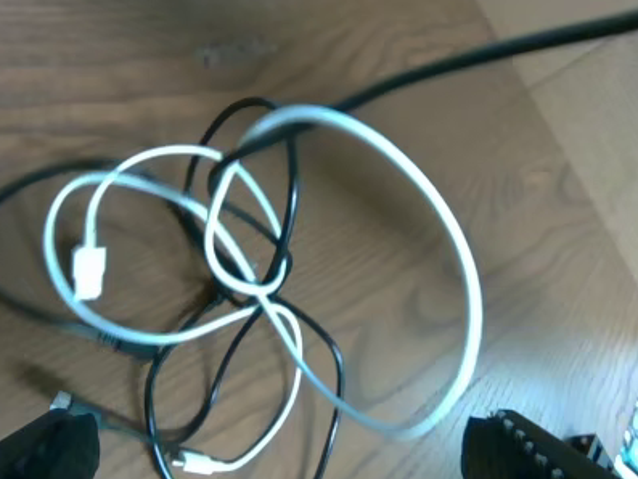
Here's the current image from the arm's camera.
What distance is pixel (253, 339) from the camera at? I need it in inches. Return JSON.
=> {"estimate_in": 12.0}
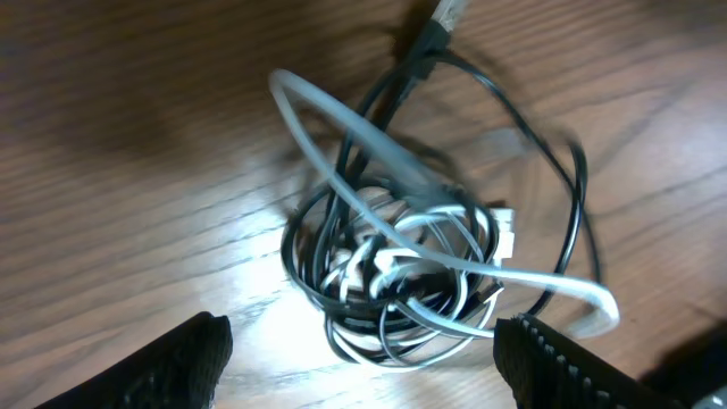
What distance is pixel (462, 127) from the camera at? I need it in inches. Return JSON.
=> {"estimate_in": 6.6}
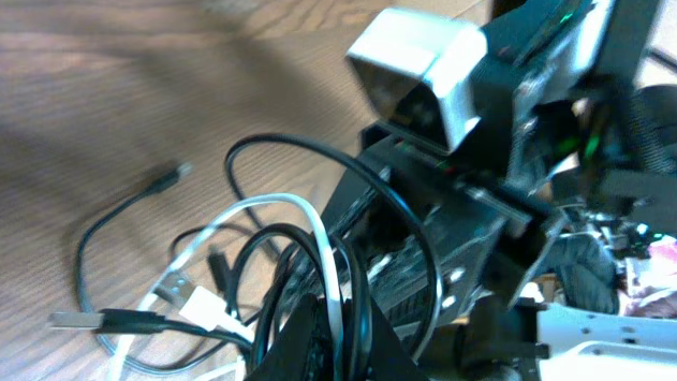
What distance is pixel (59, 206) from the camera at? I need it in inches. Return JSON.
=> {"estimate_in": 8.8}
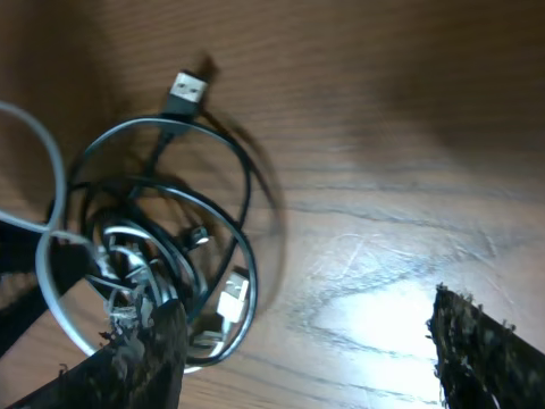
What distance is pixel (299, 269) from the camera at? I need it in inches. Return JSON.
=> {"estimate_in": 7.1}
